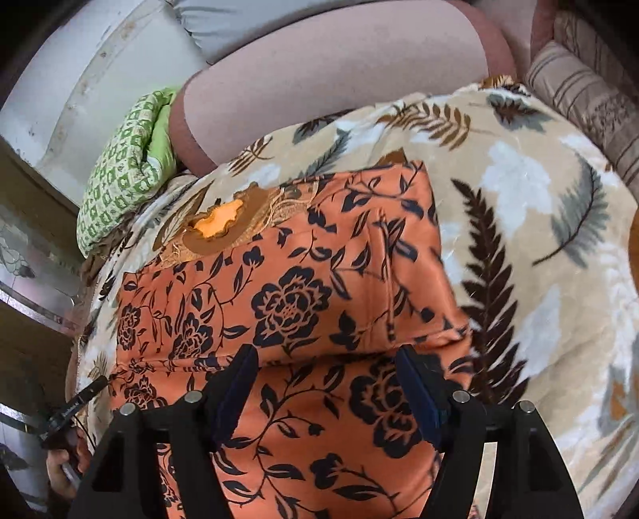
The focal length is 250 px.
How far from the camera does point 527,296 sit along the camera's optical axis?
5.29 inches

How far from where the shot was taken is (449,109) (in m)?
0.26

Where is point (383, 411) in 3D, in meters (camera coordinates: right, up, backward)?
(0.044, -0.095, -0.154)

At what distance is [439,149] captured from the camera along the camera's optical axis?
0.777 feet

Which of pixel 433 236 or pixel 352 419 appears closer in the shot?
pixel 352 419

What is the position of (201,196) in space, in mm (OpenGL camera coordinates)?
(-229, 156, -401)

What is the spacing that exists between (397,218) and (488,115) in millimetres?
248

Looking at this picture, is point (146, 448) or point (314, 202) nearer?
point (146, 448)

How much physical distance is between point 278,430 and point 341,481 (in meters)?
0.07

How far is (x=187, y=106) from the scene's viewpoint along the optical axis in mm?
374

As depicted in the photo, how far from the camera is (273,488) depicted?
0.14m

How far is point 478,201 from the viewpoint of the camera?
0.634 feet

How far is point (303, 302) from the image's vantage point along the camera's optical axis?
0.21 metres

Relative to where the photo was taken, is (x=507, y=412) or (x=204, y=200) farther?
(x=204, y=200)

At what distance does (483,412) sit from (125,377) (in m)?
0.41

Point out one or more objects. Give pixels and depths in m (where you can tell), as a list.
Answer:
- garment [300, 288]: 0.218 m
- pink bolster [340, 76]: 0.324 m
- striped cushion [591, 104]

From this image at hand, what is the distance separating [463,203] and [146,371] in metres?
0.43

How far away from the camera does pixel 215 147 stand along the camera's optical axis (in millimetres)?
431
